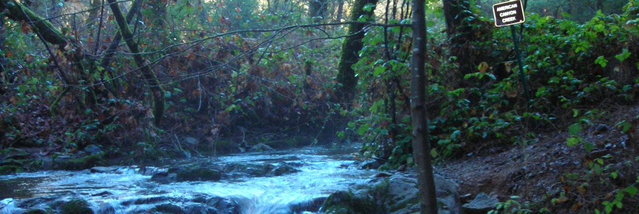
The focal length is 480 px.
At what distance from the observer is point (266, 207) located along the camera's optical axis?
257 inches

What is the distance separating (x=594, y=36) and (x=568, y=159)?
9.58 feet

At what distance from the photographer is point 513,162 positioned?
18.7 ft

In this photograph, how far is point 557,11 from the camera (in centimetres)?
1452

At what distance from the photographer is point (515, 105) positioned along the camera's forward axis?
269 inches

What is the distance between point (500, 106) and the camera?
698 centimetres

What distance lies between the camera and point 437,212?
3.33 meters

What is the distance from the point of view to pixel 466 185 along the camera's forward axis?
18.9 ft

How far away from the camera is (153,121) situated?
40.8ft

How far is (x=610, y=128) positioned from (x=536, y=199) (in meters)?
1.55

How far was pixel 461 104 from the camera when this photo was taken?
7.41m

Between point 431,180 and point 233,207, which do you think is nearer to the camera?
point 431,180

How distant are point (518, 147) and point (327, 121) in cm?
886

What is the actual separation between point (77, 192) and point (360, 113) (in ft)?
17.9

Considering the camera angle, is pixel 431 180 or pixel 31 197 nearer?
pixel 431 180

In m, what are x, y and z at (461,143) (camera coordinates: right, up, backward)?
(2.10, -0.54, -7.14)

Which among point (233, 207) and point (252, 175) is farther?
point (252, 175)

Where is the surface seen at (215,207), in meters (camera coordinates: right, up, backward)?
(-1.36, -1.33, -6.35)

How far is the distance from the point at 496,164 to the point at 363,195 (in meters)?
1.74

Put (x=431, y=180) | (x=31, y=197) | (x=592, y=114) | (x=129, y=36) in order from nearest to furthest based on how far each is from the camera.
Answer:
(x=431, y=180)
(x=592, y=114)
(x=31, y=197)
(x=129, y=36)

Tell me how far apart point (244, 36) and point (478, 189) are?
898cm

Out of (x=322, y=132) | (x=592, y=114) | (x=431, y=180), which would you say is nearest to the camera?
(x=431, y=180)

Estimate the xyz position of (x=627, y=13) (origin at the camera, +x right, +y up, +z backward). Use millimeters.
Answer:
(4746, 1442, -7445)
